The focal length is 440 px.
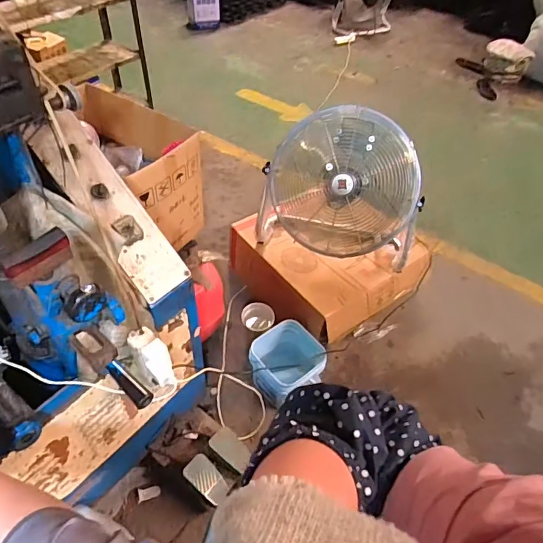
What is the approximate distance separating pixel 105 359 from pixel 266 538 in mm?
544

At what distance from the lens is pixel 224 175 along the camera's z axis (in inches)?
96.62

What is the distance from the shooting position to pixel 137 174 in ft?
3.963

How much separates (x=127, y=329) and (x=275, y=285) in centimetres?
81.5

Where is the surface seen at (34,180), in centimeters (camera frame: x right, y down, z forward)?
(-44.2, -16.9, 82.4)

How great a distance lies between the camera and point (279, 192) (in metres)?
1.693

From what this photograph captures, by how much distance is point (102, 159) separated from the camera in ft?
3.274

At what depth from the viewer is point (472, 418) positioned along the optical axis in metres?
1.560

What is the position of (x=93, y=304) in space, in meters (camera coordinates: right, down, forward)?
(-0.243, 0.046, 0.602)

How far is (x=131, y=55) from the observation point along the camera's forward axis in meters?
1.943

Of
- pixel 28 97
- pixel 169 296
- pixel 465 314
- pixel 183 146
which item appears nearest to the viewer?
pixel 28 97

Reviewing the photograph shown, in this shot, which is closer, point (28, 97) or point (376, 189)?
point (28, 97)

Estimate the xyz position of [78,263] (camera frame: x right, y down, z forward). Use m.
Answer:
(-0.383, -0.016, 0.878)

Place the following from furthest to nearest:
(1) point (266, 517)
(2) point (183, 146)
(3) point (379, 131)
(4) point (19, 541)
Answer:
(3) point (379, 131), (2) point (183, 146), (4) point (19, 541), (1) point (266, 517)

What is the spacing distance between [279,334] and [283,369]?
0.117 m

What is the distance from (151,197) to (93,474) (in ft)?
2.453

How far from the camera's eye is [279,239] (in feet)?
5.731

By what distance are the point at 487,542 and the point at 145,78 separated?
2183 millimetres

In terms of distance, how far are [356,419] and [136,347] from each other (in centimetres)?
72.0

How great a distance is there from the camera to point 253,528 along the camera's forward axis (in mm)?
143

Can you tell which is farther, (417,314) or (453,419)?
(417,314)

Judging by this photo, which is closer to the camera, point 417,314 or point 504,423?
point 504,423

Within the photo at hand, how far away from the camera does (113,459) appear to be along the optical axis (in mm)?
1187
